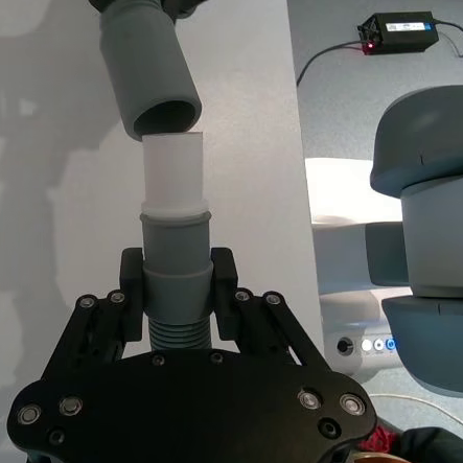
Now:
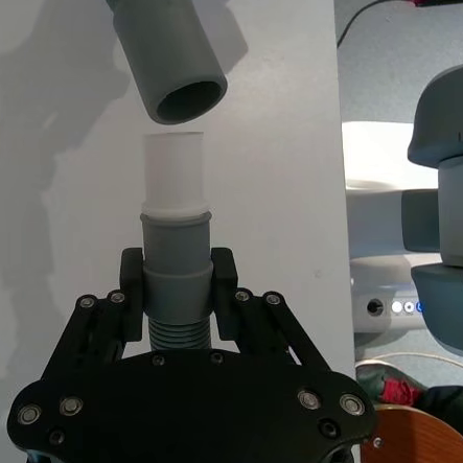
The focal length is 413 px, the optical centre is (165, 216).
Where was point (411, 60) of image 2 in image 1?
[364, 102]
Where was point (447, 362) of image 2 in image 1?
[420, 402]
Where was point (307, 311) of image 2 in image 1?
hidden
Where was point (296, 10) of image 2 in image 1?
[250, 22]
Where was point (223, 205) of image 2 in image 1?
hidden
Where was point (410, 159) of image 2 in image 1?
[372, 186]
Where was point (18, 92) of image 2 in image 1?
out of view
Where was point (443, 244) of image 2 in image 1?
[412, 274]
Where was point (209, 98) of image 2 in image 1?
moved
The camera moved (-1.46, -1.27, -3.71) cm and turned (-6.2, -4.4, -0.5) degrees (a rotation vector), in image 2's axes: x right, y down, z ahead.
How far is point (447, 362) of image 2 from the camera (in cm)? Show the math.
Same point in image 1: (420, 402)
Lens distortion: too large to triangulate
Depth: about 115.3 cm
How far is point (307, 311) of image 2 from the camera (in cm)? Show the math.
Same point in image 1: hidden, so can't triangulate
Depth: about 28.8 cm
